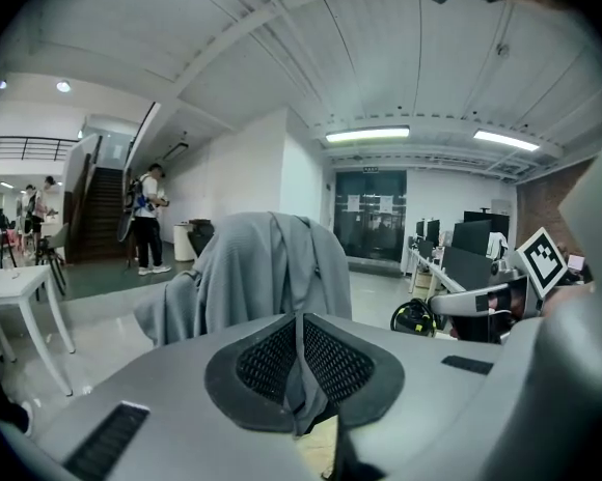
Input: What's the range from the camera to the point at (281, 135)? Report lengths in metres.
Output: 1.992 metres.
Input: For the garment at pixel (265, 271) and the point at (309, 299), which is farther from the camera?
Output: The point at (309, 299).
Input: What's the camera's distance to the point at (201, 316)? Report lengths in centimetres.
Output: 21.7 centimetres.
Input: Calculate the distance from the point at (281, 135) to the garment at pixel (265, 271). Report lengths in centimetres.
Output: 232.5 centimetres.
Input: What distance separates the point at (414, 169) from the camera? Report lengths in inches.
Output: 127.3 inches.
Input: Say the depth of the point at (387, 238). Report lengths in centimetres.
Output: 379.8 centimetres.
